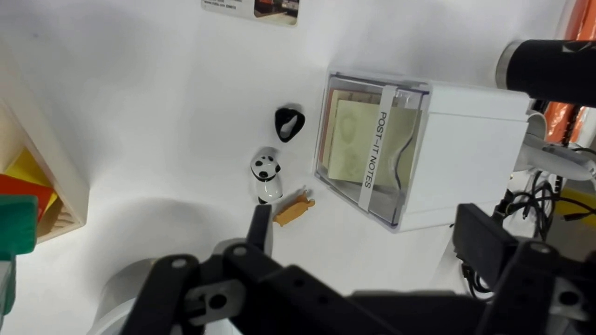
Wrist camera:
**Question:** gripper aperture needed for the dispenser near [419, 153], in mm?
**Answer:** 106 mm.

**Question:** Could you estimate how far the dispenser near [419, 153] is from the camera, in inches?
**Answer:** 9.1 in.

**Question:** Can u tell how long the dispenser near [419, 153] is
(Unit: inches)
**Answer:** 6.9 in.

